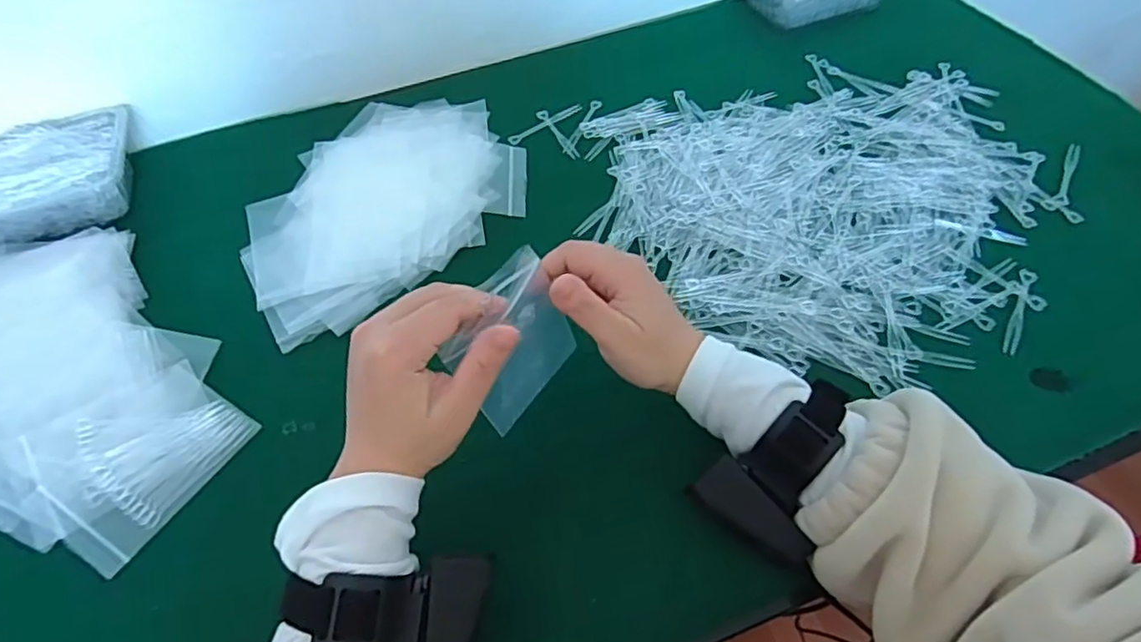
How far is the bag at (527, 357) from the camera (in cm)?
39.3
